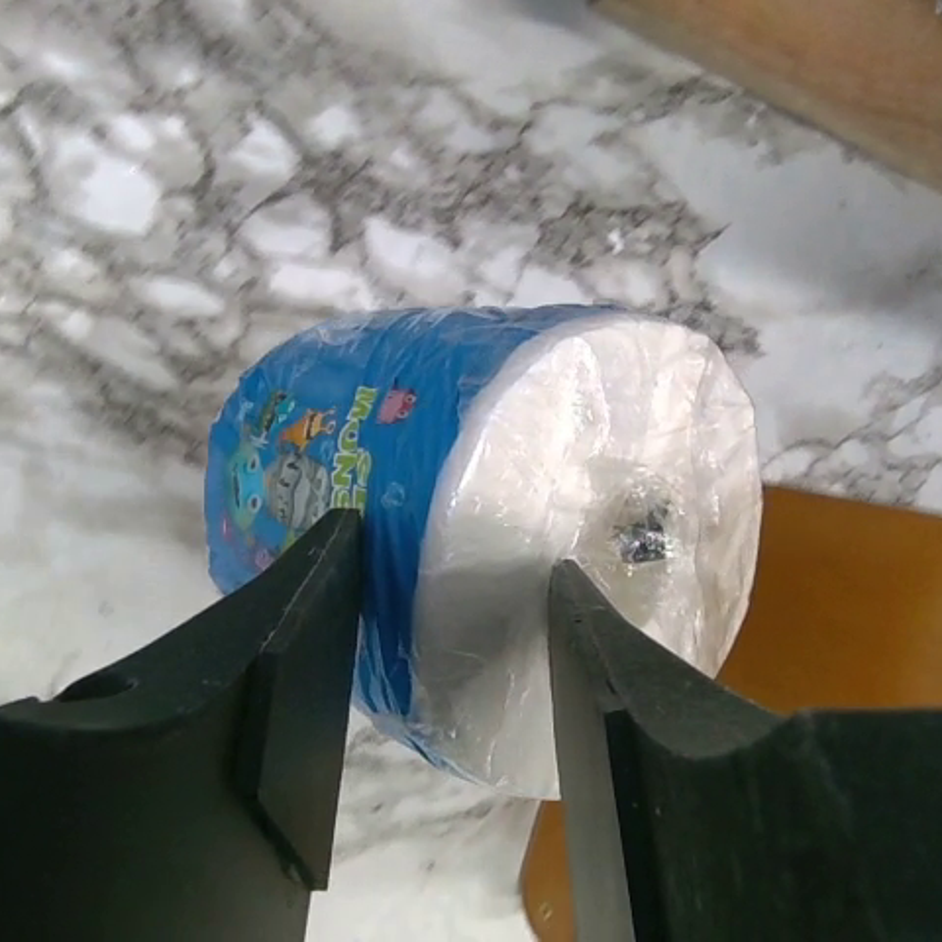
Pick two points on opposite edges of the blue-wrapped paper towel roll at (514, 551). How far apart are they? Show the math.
Physical size ≈ 13.6 cm
Edges: (210, 551), (754, 551)
Size in pixels = 754 - 210 = 544 px
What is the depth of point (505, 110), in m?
0.264
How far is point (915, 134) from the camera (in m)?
0.347
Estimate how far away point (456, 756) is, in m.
0.139
